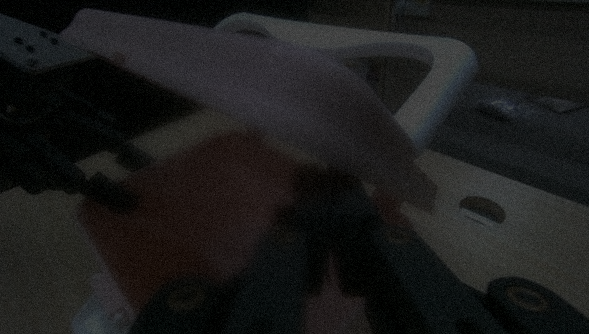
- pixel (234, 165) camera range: 0.325 metres
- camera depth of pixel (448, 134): 1.672 metres
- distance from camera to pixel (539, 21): 1.186 metres
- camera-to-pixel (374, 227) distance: 0.077 metres
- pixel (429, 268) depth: 0.060 metres
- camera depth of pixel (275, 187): 0.320 metres
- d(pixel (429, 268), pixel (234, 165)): 0.281 metres
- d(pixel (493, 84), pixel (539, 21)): 0.292 metres
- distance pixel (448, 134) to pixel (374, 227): 1.815 metres
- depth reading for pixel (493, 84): 1.411 metres
